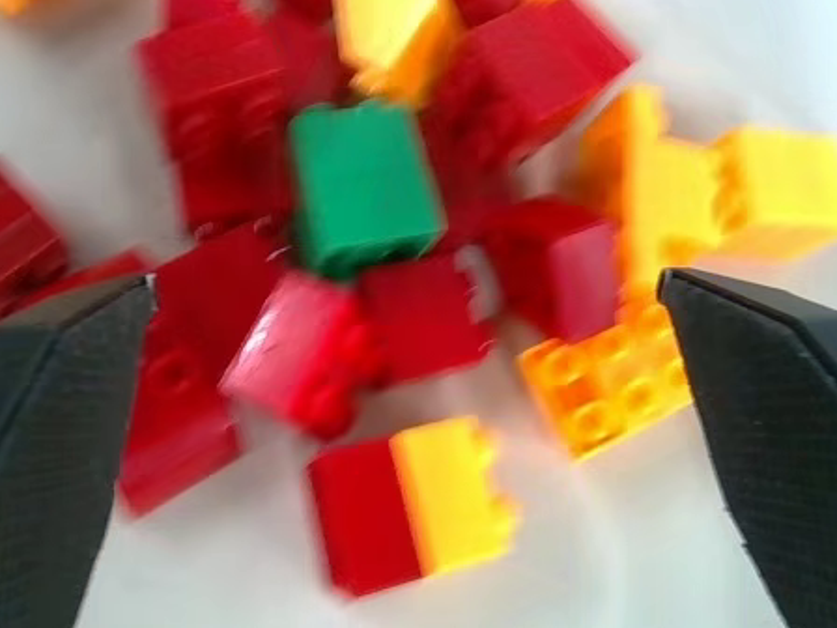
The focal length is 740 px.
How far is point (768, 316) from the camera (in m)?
0.079
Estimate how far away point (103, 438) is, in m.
0.084
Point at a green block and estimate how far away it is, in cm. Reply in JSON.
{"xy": [370, 206], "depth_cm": 17.6}
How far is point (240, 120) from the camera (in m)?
0.183
